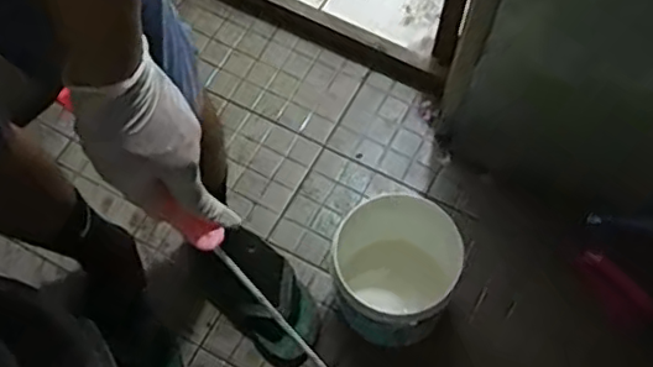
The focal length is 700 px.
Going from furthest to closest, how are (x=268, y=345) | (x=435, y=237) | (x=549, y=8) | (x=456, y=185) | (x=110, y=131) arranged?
(x=456, y=185)
(x=268, y=345)
(x=435, y=237)
(x=549, y=8)
(x=110, y=131)

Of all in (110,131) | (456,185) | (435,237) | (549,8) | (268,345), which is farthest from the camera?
(456,185)

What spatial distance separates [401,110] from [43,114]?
2.026ft

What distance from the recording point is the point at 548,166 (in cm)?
105.5

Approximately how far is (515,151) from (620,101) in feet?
0.62

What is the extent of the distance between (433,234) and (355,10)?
50.8 centimetres

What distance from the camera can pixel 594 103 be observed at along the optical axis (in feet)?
3.06

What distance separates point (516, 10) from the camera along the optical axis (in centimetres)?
86.0

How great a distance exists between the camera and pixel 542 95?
957 millimetres

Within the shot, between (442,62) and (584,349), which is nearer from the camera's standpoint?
(584,349)

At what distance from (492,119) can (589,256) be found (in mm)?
266

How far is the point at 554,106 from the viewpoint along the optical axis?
3.137 ft

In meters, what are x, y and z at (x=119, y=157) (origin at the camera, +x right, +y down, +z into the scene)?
(-0.141, -0.018, 0.478)

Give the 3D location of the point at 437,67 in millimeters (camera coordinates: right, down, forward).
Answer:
(196, -206, 1237)

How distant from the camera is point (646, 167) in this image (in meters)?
0.97

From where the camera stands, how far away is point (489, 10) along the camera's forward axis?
0.92 meters

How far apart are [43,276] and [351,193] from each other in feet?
1.68

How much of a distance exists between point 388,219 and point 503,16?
317 millimetres

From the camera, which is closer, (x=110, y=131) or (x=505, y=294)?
(x=110, y=131)

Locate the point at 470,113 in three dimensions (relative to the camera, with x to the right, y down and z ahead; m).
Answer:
(0.223, -0.109, 1.078)

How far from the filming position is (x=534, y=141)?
1.03 metres

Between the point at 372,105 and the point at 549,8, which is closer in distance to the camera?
the point at 549,8

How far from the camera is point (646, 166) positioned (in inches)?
38.07
